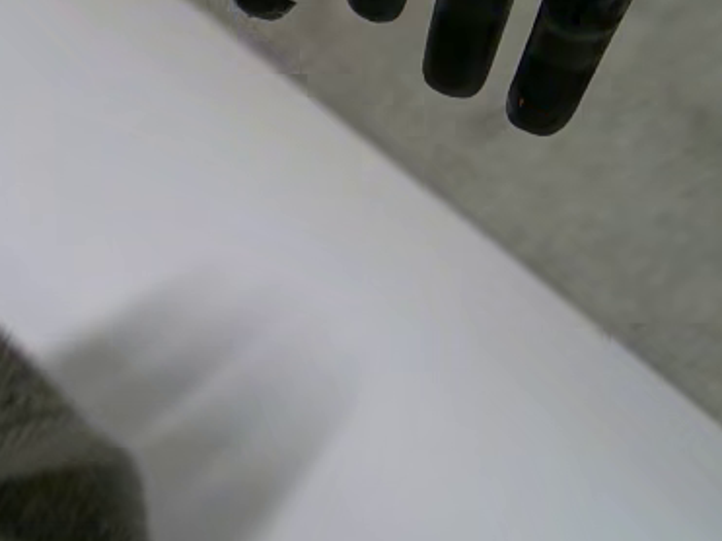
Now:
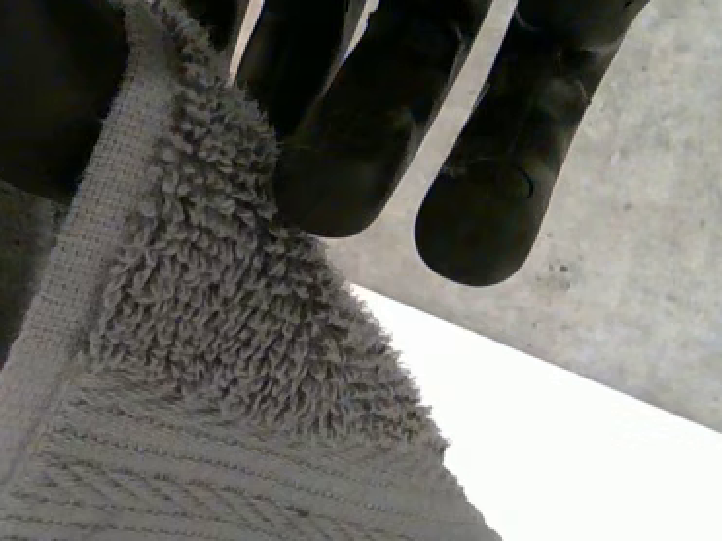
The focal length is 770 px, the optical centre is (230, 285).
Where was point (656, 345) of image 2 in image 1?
[558, 218]
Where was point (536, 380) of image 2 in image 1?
[428, 221]
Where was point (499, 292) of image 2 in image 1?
[424, 125]
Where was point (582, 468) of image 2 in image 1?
[432, 312]
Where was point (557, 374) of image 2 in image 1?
[453, 222]
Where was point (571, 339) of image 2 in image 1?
[478, 191]
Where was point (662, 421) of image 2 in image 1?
[535, 292]
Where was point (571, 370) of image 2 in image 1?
[468, 222]
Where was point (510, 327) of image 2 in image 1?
[424, 164]
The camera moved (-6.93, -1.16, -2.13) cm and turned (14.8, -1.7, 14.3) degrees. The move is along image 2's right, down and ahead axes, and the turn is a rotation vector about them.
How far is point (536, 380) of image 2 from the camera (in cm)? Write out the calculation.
Same point in image 1: (428, 221)
Lens distortion: small
Without the rotation = (428, 221) rotated by (-14.8, 1.7, -14.3) degrees = (456, 369)
Shift in x = 456 - 536 = -80 px
Pixels from centre = 456 - 230 = 226 px
Depth = (focal length * move right - pixels from centre * move ahead) / shift = (770 * (-6.93) - 226 * (-2.13)) / (-80) = (-5336.1 - (-481.38)) / (-80) = -4854.72 / (-80) = 60.7 cm
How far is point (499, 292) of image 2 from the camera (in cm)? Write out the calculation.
Same point in image 1: (424, 125)
Lens distortion: small
Without the rotation = (424, 125) rotated by (-14.8, 1.7, -14.3) degrees = (422, 279)
Shift in x = 422 - 499 = -77 px
Pixels from centre = 422 - 230 = 192 px
Depth = (focal length * move right - pixels from centre * move ahead) / shift = (770 * (-6.93) - 192 * (-2.13)) / (-77) = (-5336.1 - (-408.96)) / (-77) = -4927.14 / (-77) = 64.0 cm
